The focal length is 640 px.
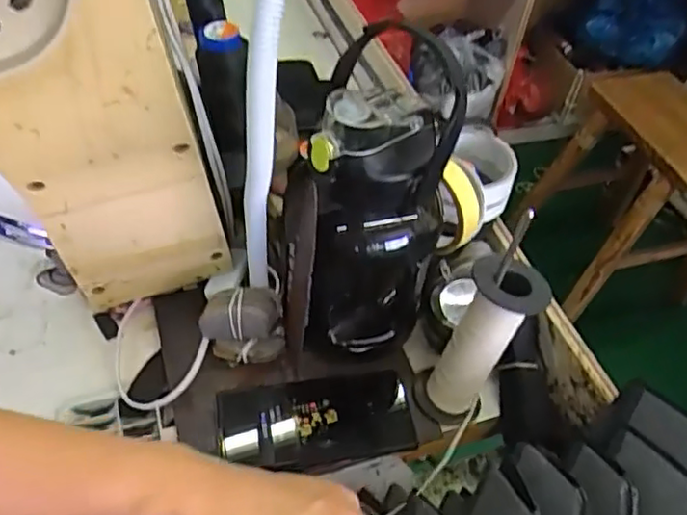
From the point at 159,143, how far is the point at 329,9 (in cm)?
66.6

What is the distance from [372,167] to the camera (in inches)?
16.50

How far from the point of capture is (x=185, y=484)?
306mm

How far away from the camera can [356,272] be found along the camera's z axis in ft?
1.782

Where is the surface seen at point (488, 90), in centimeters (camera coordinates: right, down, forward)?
(45.1, -51.6, 196.6)

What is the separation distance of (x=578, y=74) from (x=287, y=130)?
177.7cm

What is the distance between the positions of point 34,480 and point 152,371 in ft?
0.865

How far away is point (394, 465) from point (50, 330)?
32.9 centimetres

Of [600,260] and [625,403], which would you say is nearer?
[625,403]

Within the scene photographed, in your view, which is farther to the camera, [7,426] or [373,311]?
[373,311]

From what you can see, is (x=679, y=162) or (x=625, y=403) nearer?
(x=625, y=403)

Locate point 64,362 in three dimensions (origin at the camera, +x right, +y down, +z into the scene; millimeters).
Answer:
(-241, 91, 550)

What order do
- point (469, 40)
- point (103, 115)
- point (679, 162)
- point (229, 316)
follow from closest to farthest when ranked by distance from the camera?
1. point (103, 115)
2. point (229, 316)
3. point (679, 162)
4. point (469, 40)

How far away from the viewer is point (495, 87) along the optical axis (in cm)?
198.0

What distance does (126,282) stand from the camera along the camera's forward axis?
0.553m

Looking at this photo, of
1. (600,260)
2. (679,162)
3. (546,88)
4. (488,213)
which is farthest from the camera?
(546,88)

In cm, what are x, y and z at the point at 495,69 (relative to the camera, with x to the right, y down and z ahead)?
(46.1, -56.9, 192.4)

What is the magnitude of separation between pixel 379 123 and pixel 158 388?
0.291 metres

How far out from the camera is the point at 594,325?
6.288ft

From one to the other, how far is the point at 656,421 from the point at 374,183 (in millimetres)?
258

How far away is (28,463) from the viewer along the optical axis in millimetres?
286

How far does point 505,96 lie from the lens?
6.737ft

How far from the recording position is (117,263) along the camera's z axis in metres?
0.536
